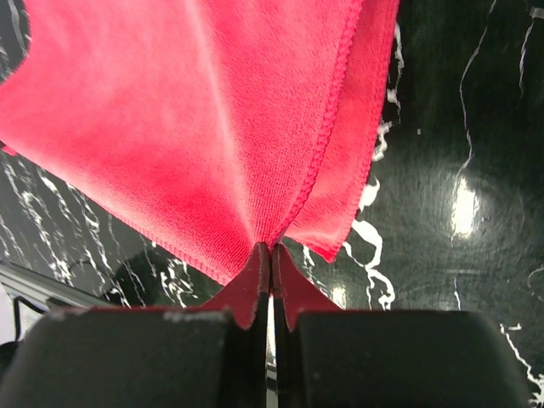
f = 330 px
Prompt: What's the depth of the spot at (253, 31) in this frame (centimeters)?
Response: Approximately 16 cm.

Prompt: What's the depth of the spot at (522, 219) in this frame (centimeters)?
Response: Approximately 17 cm.

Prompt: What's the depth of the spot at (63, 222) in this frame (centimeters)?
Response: Approximately 43 cm.

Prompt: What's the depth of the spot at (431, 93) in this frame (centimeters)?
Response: Approximately 17 cm.

